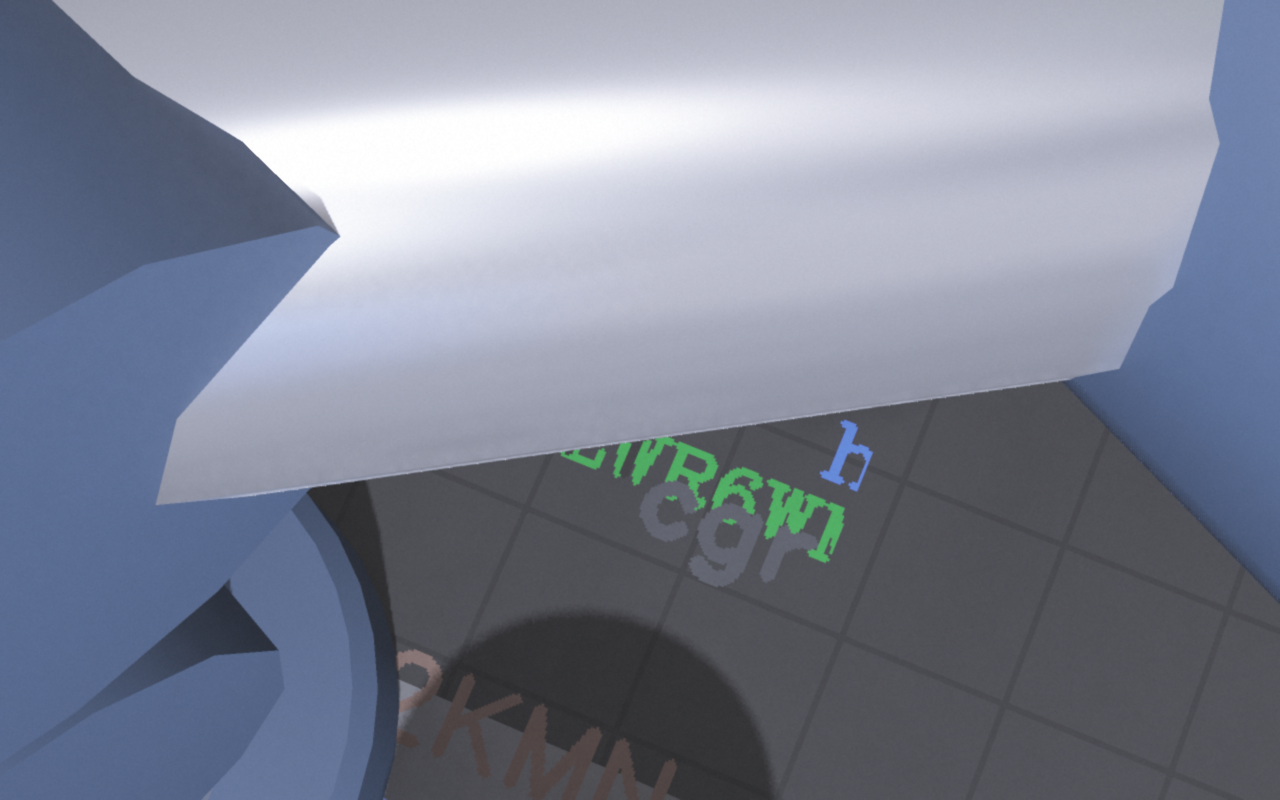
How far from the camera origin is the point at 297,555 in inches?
14.71

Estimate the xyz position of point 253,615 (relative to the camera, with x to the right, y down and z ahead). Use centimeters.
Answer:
(-7.2, 4.0, 37.1)

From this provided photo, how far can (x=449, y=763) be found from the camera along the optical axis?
398 millimetres

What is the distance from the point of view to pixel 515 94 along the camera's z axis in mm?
167

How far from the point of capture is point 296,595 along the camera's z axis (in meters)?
0.37

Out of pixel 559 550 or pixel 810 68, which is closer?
pixel 810 68

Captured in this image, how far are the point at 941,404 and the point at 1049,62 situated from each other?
0.24 m

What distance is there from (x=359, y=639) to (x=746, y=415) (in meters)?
0.19

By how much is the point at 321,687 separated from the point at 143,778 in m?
0.11

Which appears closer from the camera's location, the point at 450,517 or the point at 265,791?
the point at 265,791

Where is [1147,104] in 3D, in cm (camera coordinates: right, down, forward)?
(4.6, -2.7, 18.1)

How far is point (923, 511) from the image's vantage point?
40.7cm

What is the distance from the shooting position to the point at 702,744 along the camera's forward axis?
397 millimetres

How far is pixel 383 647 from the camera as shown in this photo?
38.4cm

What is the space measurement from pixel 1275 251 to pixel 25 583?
0.12 m

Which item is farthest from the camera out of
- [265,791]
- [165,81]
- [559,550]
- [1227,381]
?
[559,550]

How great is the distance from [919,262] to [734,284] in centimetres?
1.8

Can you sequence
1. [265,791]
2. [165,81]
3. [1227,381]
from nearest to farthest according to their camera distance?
1. [165,81]
2. [1227,381]
3. [265,791]

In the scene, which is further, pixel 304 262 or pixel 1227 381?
pixel 1227 381

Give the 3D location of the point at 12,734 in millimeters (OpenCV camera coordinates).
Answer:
(-64, 34, 204)

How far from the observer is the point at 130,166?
150 mm

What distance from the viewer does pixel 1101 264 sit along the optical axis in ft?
0.61

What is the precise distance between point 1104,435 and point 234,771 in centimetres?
18.5
